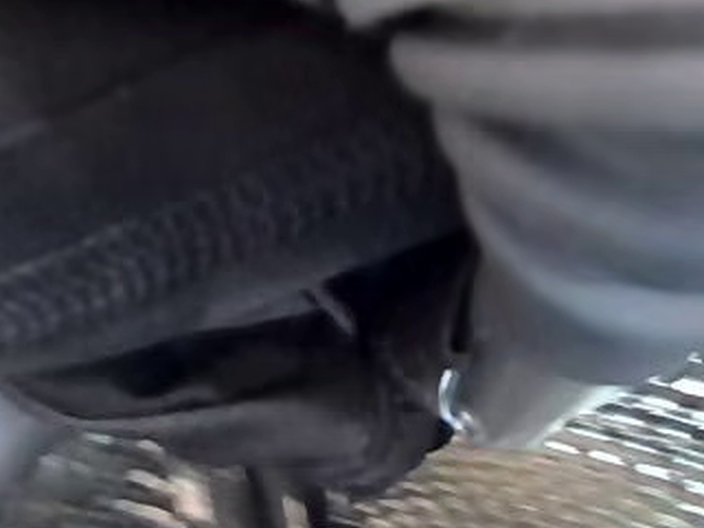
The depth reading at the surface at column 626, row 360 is 0.07 meters.
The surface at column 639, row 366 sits 0.07 meters from the camera.
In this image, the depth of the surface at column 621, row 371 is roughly 0.07 meters.
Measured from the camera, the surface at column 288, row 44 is 0.07 meters away.
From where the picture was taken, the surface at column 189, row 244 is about 0.07 meters away.
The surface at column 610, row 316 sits 0.07 meters from the camera.
